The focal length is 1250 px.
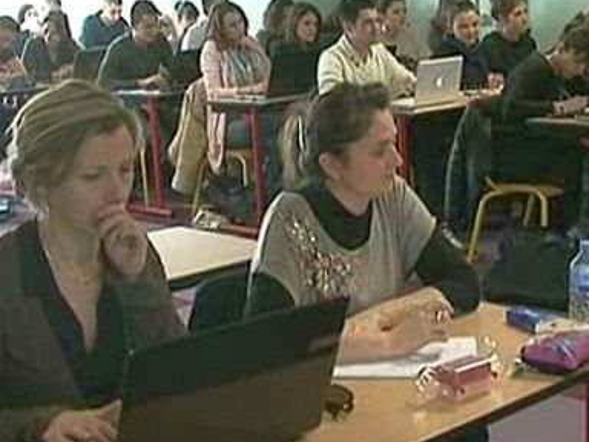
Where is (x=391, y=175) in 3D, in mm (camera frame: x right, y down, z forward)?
(211, -98, 2693)

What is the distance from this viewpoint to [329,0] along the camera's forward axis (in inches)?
437

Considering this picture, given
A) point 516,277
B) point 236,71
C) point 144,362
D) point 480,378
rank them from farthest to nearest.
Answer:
point 236,71, point 516,277, point 480,378, point 144,362

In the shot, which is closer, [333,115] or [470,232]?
[333,115]

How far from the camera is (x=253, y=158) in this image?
273 inches

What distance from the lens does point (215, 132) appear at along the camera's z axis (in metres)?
6.97

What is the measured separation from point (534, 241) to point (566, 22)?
4692 mm

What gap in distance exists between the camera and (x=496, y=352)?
2317 millimetres

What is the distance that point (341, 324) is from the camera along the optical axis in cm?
185

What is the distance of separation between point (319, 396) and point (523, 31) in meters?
5.88

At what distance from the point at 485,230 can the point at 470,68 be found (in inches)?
43.9

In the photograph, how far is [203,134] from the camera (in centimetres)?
706

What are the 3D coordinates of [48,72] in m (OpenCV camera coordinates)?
(-1.75, -1.05, 8.85)

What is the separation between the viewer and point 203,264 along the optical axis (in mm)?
3409

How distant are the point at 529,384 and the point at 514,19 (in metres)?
5.56

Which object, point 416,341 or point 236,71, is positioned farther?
point 236,71

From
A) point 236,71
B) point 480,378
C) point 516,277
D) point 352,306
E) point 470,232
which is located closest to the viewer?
point 480,378

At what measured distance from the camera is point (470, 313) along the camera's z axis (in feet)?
8.56

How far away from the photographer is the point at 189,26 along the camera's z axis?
32.7 feet

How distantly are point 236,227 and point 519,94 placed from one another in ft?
6.24

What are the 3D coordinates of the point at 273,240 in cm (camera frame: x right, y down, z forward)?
(-4, 4, 255)

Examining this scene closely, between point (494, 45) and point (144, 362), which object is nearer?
point (144, 362)

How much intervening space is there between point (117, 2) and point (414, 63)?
3.78 metres
